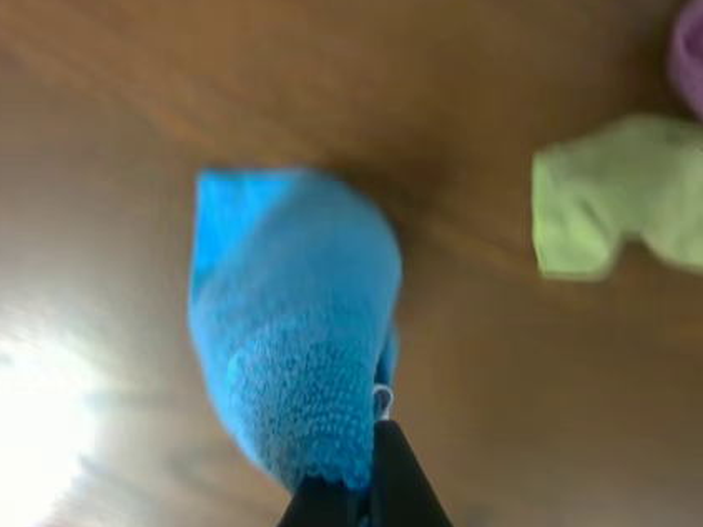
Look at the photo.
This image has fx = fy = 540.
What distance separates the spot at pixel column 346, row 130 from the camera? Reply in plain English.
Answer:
I'd say 404 millimetres.
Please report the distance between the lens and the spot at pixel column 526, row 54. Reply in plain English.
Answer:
The depth is 420 millimetres.
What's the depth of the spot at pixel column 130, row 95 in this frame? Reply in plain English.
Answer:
Around 381 millimetres.
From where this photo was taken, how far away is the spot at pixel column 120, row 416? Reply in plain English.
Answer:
The depth is 395 millimetres.
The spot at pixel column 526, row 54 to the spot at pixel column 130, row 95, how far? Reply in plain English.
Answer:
About 299 millimetres apart.
